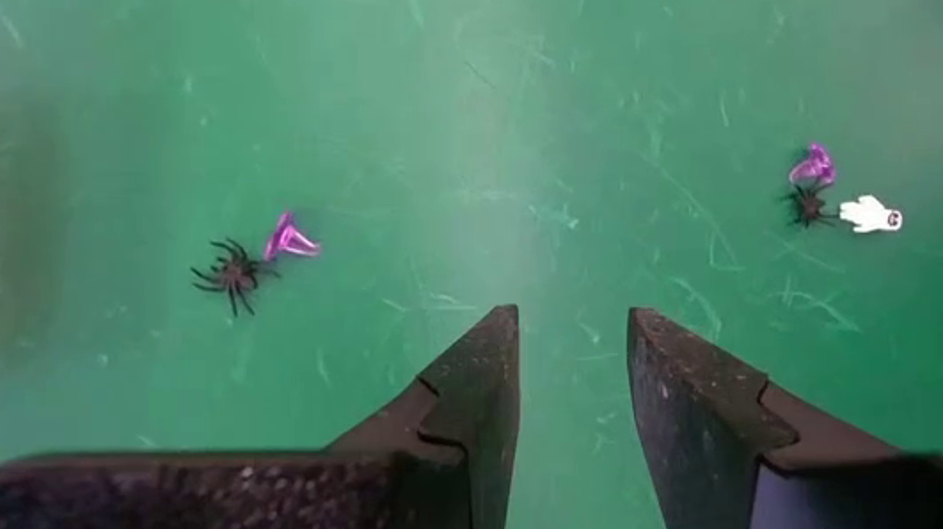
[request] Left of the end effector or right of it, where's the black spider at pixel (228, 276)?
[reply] left
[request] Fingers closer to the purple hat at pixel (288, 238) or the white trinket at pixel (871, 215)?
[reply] purple hat
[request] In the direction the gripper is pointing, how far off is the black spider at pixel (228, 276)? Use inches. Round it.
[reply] 5
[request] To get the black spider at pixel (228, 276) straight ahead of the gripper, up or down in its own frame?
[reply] down
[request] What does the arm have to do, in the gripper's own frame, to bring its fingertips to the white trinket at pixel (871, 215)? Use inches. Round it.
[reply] 7 to the right / 2 down / 8 forward
